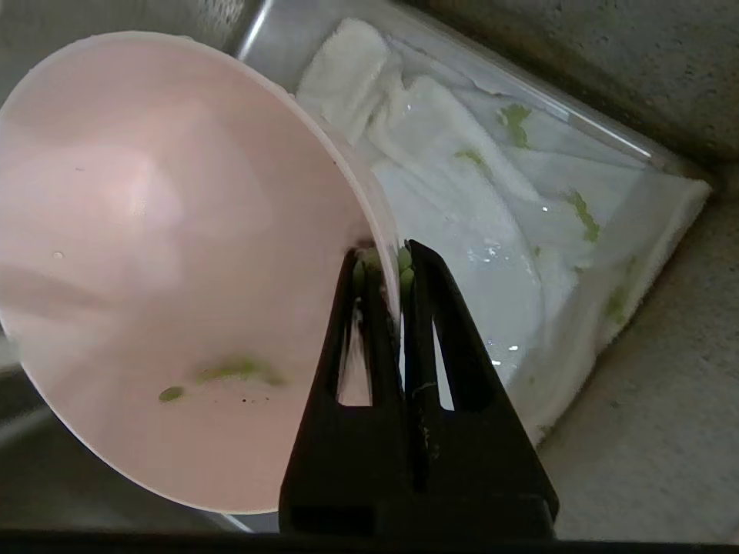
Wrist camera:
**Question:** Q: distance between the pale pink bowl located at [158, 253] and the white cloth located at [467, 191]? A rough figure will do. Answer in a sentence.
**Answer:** The estimated distance from the white cloth located at [467, 191] to the pale pink bowl located at [158, 253] is 0.27 metres.

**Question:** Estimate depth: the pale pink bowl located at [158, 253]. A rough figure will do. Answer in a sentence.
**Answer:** Along the camera's viewing axis, the pale pink bowl located at [158, 253] is 0.19 metres out.

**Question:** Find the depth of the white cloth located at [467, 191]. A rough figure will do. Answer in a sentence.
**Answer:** The z-distance from the camera to the white cloth located at [467, 191] is 0.40 metres.

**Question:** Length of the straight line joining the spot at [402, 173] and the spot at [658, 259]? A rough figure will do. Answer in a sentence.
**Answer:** Measured in 3D, the distance from the spot at [402, 173] to the spot at [658, 259] is 0.20 metres.

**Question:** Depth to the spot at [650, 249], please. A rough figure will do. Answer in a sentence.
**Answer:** The camera is separated from the spot at [650, 249] by 0.38 metres.

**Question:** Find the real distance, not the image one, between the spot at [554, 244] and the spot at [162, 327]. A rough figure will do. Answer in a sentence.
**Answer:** As the crow flies, the spot at [554, 244] to the spot at [162, 327] is 0.31 metres.

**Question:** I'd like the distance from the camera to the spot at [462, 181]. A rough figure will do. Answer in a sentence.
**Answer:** The spot at [462, 181] sits 0.40 metres from the camera.

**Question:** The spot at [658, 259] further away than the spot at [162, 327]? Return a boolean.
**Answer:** true

